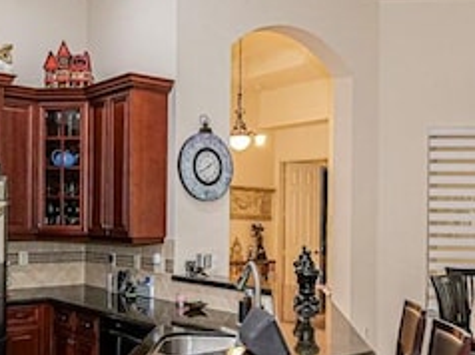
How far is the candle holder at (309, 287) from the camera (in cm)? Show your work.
Edges: (305, 245), (307, 320)
Physical size ≈ 28.1 cm
Size in the image = √((307 − 305)² + (320 − 245)²) = 75 px
Focal length ≈ 660 px
Distance from the camera = focal length × physical size ÷ size in the image = 660 × 28.1 ÷ 75 = 247.3 cm
